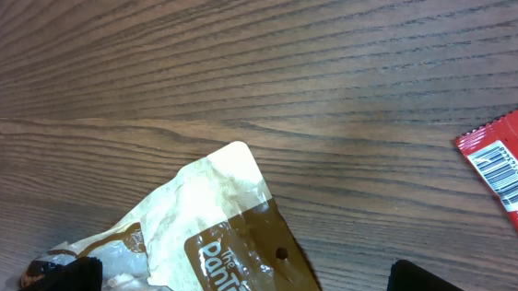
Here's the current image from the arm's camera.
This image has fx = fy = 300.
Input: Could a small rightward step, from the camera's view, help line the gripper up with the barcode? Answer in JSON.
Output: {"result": "yes"}
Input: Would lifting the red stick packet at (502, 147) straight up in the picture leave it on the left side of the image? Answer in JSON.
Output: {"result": "no"}
